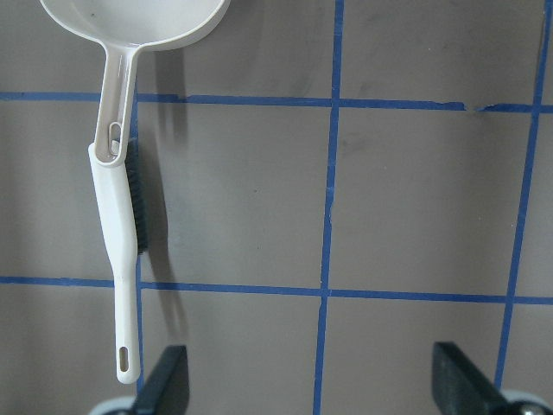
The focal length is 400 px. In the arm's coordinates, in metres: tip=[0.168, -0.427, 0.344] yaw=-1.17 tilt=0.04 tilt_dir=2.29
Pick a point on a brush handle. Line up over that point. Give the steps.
Brush handle: at (110, 179)
Going straight down, the gripper lands at: (300, 224)
Error right in the picture ≈ -0.213 m
Error up in the picture ≈ 0.062 m
Picture right, in the arm's axes = (cos(yaw), sin(yaw)) = (cos(-1.17), sin(-1.17)) = (0.390, -0.921)
Picture up, in the arm's axes = (-sin(yaw), cos(yaw)) = (0.921, 0.390)
Move = error right × picture right + error up × picture up = -0.213 × (0.390, -0.921) + 0.062 × (0.921, 0.390) = (-0.026, 0.220) m
Target = tip + move = (0.168, -0.427) + (-0.026, 0.220) = (0.142, -0.207) m
Length of the move = √((-0.026)² + 0.220²) = 0.222 m
Already lined up (within 0.02 m)? 0.222 ≥ 0.02, so no
